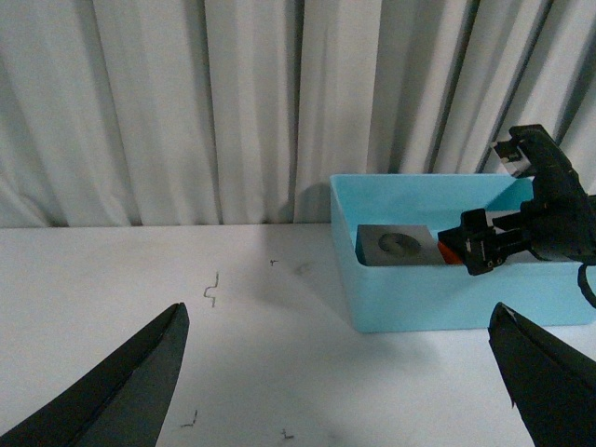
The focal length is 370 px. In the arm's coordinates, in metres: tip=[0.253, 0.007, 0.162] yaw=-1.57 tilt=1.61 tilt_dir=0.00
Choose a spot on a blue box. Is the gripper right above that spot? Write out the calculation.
Blue box: at (392, 298)
Where the gripper would land: below the image
Gap right in the image ≈ 0.099 m
Gap up in the image ≈ 0.235 m
Image right, in the arm's axes = (cos(yaw), sin(yaw)) = (cos(-1.57), sin(-1.57)) = (0.001, -1.000)
Image up, in the arm's axes = (-sin(yaw), cos(yaw)) = (1.000, 0.001)
Move = gap right × image right + gap up × image up = 0.099 × (0.001, -1.000) + 0.235 × (1.000, 0.001) = (0.235, -0.099) m
Target = tip + move = (0.253, 0.007) + (0.235, -0.099) = (0.488, -0.092) m
Length of the move = √(0.235² + (-0.099)²) = 0.255 m
Lined up (within 0.02 m)? 0.255 ≥ 0.02, so no
